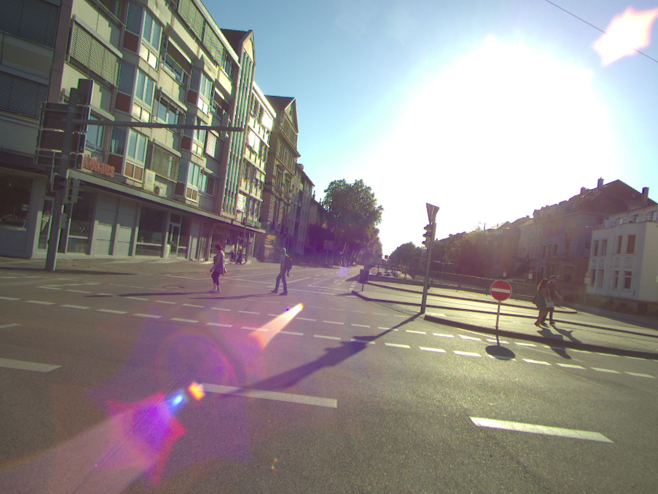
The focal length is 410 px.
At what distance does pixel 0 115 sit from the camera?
1624cm

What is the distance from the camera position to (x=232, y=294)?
13.8 metres

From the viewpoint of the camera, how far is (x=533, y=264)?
72.9 m

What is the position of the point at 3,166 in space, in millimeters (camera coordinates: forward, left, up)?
(16249, 12231, 2909)

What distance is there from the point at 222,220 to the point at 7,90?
18.3m

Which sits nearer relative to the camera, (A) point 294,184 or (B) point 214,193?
(B) point 214,193

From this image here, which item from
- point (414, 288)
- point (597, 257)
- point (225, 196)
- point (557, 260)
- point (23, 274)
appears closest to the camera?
point (23, 274)

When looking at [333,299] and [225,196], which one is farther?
[225,196]

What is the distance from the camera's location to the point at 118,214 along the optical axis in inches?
880

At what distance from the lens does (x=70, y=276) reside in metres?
13.8

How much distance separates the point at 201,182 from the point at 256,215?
36.2 ft

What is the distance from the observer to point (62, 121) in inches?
590

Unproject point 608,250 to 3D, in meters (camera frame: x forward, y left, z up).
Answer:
(45.55, -32.82, -0.45)

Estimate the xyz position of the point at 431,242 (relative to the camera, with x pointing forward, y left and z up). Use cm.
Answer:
(1469, -378, 16)

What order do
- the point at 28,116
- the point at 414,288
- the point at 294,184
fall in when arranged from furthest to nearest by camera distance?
the point at 294,184, the point at 414,288, the point at 28,116

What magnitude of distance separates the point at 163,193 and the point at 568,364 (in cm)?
2452

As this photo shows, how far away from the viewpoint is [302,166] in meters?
78.4

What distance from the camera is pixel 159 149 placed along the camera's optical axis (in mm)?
25575

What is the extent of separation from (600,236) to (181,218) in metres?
47.4

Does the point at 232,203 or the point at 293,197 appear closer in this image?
the point at 232,203

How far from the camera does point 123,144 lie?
74.1 feet

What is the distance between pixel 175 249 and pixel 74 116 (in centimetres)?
1764

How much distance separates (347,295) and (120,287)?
988cm
